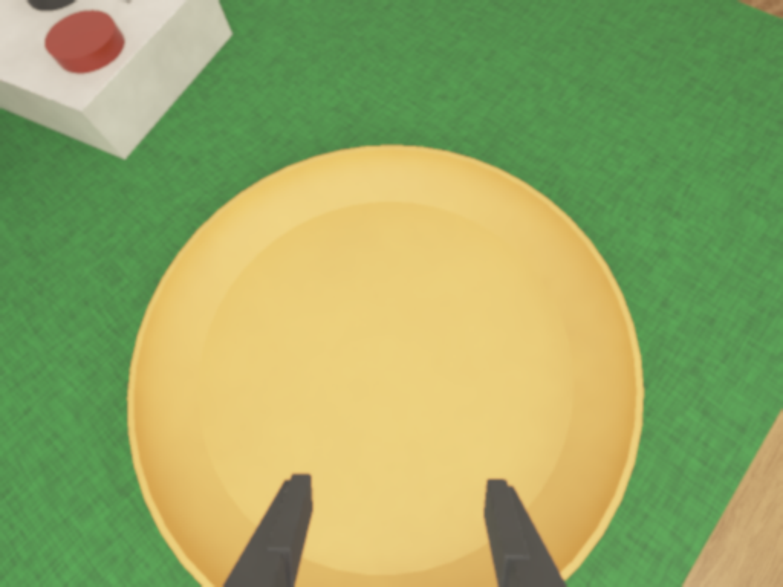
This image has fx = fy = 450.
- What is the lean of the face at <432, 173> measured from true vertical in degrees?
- 40°.
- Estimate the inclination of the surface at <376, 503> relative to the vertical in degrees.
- 90°.
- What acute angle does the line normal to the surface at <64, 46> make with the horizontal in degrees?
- 90°.
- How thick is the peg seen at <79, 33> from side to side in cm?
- 5 centimeters.
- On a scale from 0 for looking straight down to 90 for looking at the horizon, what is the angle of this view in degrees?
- 23°.
